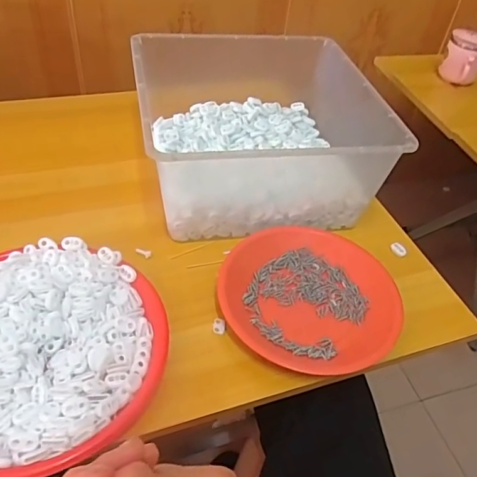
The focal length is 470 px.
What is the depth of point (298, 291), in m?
0.506
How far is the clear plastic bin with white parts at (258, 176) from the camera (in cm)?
62.1
